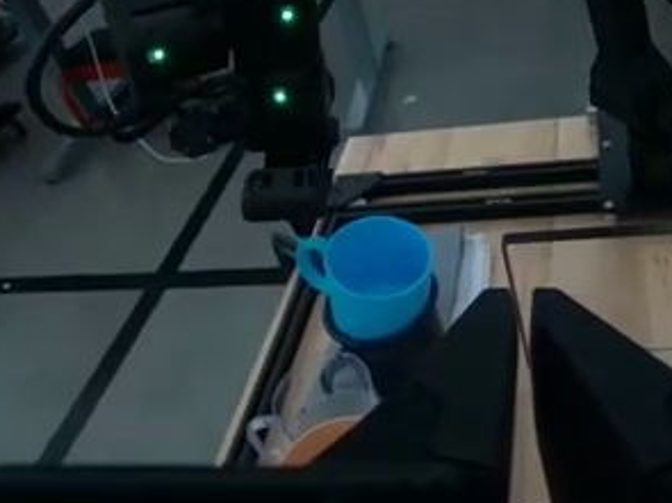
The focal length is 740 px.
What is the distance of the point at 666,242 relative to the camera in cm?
69.8

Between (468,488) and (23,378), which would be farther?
(23,378)

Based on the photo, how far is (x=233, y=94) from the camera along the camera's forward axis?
50.9 cm

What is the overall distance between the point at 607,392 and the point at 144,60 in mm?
432

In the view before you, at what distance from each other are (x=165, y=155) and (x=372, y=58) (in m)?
0.860

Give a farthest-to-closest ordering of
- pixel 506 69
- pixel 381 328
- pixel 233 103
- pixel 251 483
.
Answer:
pixel 506 69 → pixel 381 328 → pixel 233 103 → pixel 251 483

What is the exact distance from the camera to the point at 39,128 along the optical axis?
336.8 centimetres

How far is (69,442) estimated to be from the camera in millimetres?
1984

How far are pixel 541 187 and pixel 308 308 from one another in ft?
0.944

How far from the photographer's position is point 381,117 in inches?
104.74

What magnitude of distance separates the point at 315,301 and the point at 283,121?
316 mm

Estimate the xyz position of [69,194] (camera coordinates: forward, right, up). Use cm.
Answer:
(289.3, -95.5, 21.5)

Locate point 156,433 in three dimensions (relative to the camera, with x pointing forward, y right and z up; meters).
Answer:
(1.909, -0.420, -0.435)

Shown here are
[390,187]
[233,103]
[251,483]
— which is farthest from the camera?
[390,187]

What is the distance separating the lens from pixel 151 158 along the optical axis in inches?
115.24

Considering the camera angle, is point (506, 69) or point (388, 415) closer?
point (388, 415)

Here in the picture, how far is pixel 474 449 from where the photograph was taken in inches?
2.42

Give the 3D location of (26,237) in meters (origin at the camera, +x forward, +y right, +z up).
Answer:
(2.764, -1.048, 0.054)

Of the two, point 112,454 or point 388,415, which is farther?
point 112,454

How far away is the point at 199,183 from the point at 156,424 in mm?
1023

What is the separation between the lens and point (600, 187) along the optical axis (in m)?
0.759

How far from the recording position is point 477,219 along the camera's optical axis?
0.808 meters

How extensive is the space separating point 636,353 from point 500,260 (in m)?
0.689
